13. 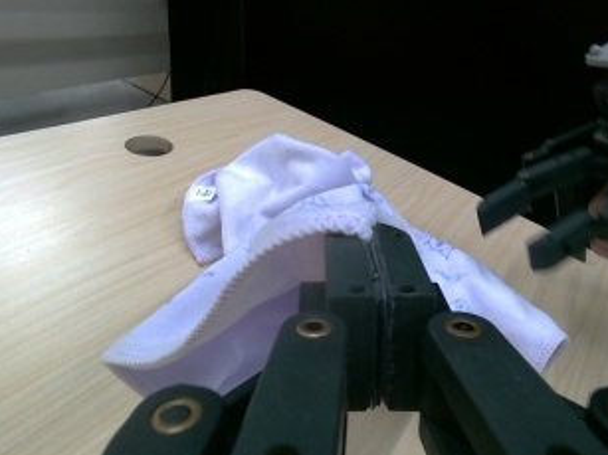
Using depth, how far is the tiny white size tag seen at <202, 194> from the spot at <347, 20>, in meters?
It comes to 0.873 m.
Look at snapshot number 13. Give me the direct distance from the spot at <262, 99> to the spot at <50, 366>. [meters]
Just about 0.487 m.
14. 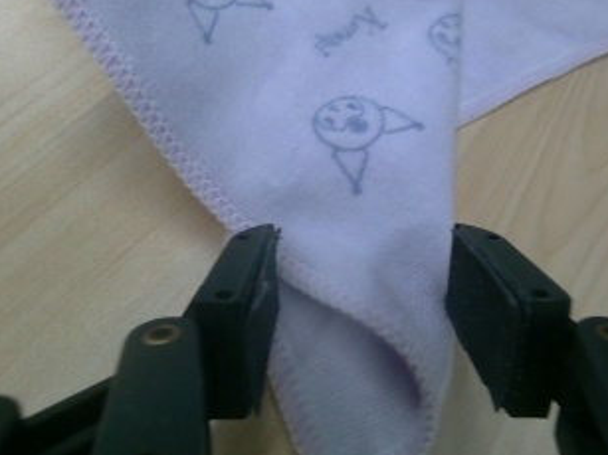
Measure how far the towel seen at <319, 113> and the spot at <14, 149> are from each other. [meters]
About 0.090 m apart.
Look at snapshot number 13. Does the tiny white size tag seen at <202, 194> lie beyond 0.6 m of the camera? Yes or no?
No
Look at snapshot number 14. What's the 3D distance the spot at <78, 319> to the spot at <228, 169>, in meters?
Roughly 0.054 m in a straight line.
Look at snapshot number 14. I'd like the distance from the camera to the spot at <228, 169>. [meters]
It's roughly 0.113 m from the lens.
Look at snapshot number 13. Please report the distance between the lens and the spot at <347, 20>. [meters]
1.062 m from the camera.
